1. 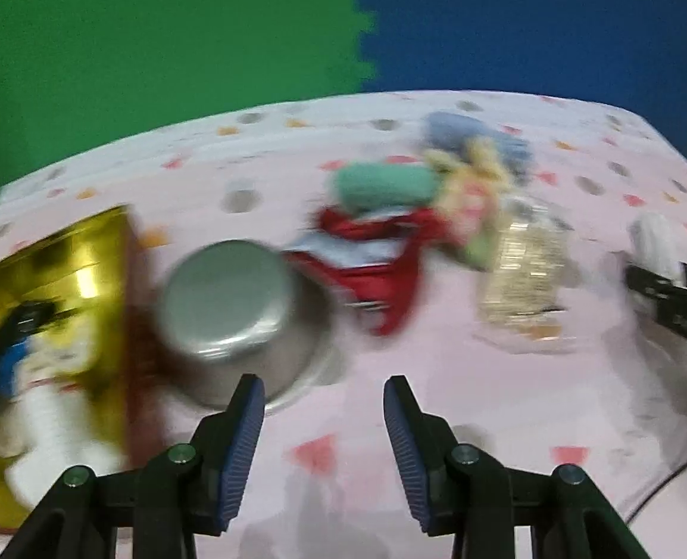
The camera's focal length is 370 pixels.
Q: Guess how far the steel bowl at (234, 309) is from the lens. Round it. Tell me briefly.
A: 0.19 m, roughly.
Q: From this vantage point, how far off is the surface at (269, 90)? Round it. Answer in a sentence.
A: That's 0.45 m.
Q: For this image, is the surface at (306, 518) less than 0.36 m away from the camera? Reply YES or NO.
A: YES.
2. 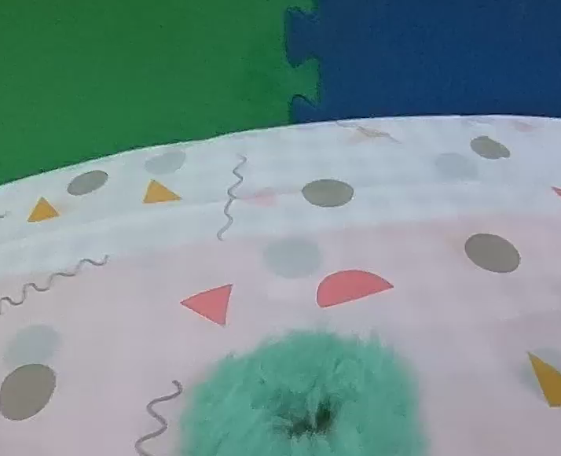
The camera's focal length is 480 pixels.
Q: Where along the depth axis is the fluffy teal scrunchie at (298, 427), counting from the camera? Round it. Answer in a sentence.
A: The depth is 0.14 m.
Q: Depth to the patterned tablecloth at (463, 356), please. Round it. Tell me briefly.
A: About 0.19 m.
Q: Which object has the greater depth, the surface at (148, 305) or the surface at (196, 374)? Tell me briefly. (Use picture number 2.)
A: Looks like the surface at (148, 305).
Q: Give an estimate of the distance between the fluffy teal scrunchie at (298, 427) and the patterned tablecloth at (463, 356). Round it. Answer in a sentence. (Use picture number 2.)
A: I'd say 0.09 m.
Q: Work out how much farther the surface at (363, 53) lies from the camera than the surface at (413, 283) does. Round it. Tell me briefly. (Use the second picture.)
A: 0.14 m, approximately.
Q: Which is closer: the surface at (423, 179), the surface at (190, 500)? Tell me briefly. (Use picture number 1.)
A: Should be the surface at (190, 500).
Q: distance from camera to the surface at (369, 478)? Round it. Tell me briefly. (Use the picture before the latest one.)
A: About 0.17 m.
